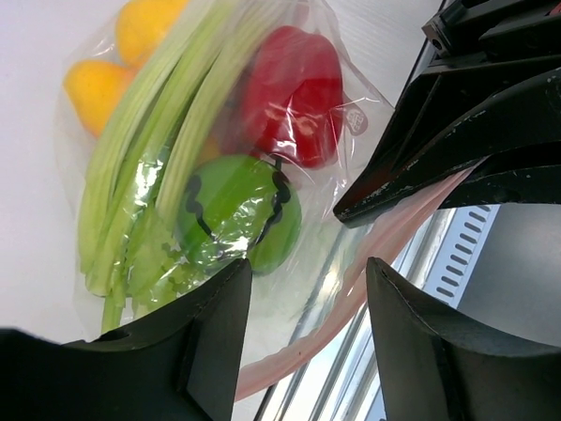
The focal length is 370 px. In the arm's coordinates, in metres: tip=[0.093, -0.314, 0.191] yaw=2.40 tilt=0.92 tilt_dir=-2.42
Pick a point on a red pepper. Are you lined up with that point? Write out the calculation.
Red pepper: pixel (295, 88)
Going straight down, the gripper lands at: (292, 256)
Error right in the image ~ 0.001 m
Error up in the image ~ 0.094 m
Image right, in the arm's axes = (cos(yaw), sin(yaw)) = (cos(2.40), sin(2.40)) = (-0.737, 0.675)
Image up, in the arm's axes = (-sin(yaw), cos(yaw)) = (-0.675, -0.737)
Move = error right * image right + error up * image up = 0.001 * (-0.737, 0.675) + 0.094 * (-0.675, -0.737) = (-0.064, -0.069) m
Target = tip + move = (0.093, -0.314) + (-0.064, -0.069) = (0.029, -0.383) m
Distance to move = sqrt((-0.064)**2 + (-0.069)**2) = 0.094 m
Lined up (within 0.02 m)? 0.094 >= 0.02, so no
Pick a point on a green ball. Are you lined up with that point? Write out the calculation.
Green ball: pixel (235, 215)
Going straight down, the gripper lands at: (292, 256)
Error right in the image ~ -0.034 m
Error up in the image ~ 0.025 m
Image right, in the arm's axes = (cos(yaw), sin(yaw)) = (cos(2.40), sin(2.40)) = (-0.737, 0.675)
Image up, in the arm's axes = (-sin(yaw), cos(yaw)) = (-0.675, -0.737)
Move = error right * image right + error up * image up = -0.034 * (-0.737, 0.675) + 0.025 * (-0.675, -0.737) = (0.008, -0.041) m
Target = tip + move = (0.093, -0.314) + (0.008, -0.041) = (0.101, -0.355) m
Distance to move = sqrt(0.008**2 + (-0.041)**2) = 0.042 m
Lined up (within 0.02 m)? 0.042 >= 0.02, so no
